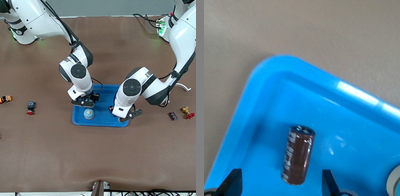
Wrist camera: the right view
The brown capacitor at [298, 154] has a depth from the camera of 19 cm.
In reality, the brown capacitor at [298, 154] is 3 cm wide.
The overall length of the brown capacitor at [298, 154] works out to 7 cm.
